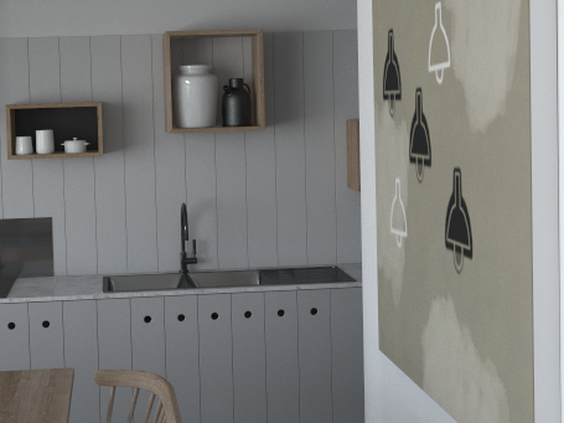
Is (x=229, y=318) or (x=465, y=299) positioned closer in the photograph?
(x=465, y=299)

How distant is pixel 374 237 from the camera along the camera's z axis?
12.5ft

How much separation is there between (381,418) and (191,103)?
6.54 ft

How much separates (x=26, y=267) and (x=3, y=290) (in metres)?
0.40

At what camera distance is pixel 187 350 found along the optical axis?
5.01 m

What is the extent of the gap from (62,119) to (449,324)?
3.05 metres

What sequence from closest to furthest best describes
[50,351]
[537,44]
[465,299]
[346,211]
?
1. [537,44]
2. [465,299]
3. [50,351]
4. [346,211]

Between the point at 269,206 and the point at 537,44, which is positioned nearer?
the point at 537,44

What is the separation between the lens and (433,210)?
115 inches

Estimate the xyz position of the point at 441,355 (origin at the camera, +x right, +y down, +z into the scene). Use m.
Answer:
(0.41, 0.37, 2.90)

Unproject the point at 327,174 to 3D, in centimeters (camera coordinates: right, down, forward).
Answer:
(23, -19, 561)

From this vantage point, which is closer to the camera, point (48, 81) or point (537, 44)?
point (537, 44)

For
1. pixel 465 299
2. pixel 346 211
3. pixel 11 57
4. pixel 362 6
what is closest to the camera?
pixel 465 299

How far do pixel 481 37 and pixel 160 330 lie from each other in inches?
112

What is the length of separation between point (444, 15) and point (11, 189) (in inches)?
125

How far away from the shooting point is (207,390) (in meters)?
5.04

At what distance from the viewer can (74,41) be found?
5337mm

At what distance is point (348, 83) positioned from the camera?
5.58 meters

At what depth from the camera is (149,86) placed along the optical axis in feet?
17.8

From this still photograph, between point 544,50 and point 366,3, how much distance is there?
5.38 ft

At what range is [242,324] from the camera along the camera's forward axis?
5.04 meters

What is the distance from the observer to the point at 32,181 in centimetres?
539

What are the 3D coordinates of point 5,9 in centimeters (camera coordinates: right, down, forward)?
(-136, -99, 528)
